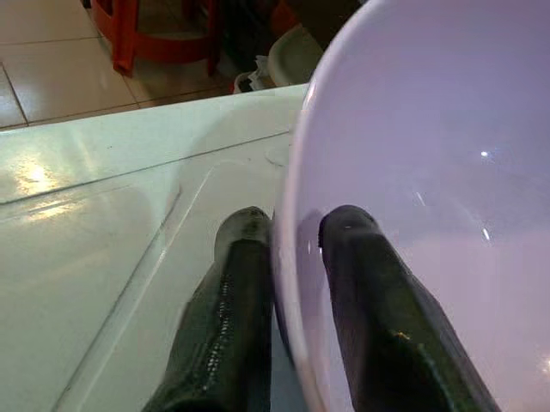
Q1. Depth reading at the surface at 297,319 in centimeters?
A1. 7.0

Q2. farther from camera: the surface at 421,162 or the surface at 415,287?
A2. surface at 421,162

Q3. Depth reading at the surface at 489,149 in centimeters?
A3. 13.5

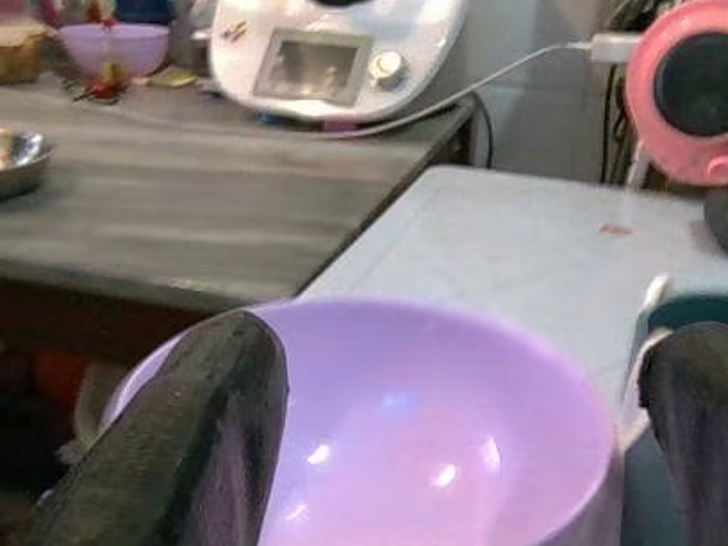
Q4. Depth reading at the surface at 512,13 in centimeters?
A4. 97.1

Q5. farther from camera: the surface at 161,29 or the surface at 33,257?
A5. surface at 161,29

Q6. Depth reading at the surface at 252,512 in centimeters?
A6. 8.4

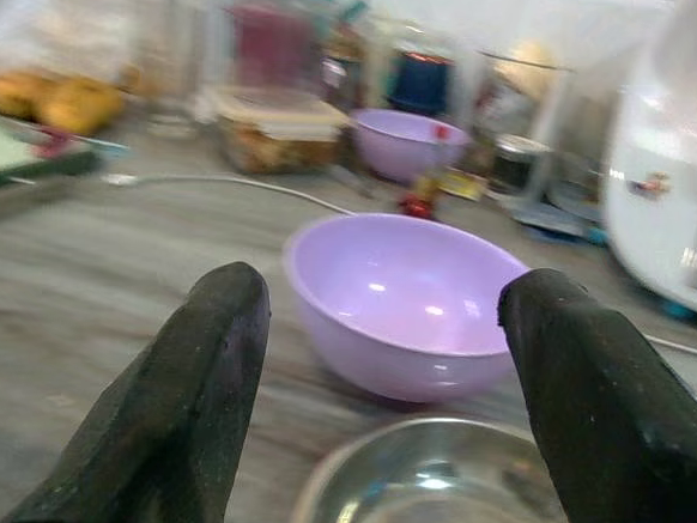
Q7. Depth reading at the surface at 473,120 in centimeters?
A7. 62.2

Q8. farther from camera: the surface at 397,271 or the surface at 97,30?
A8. surface at 97,30

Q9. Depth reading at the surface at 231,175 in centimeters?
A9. 49.8

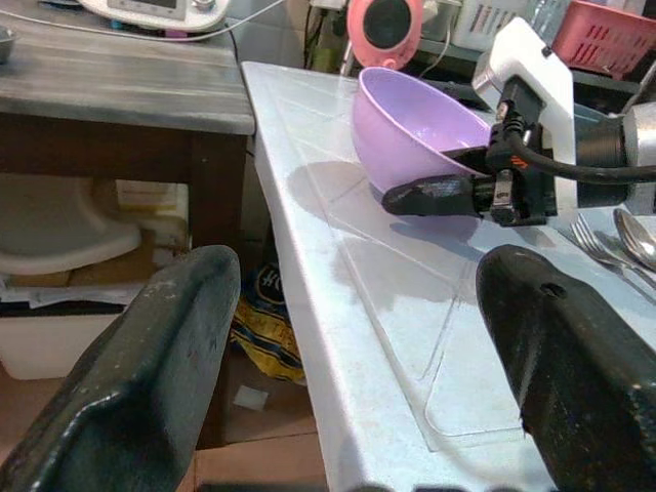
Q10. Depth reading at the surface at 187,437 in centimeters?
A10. 7.2

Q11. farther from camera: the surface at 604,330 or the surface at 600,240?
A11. surface at 600,240

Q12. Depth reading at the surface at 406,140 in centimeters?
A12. 25.1

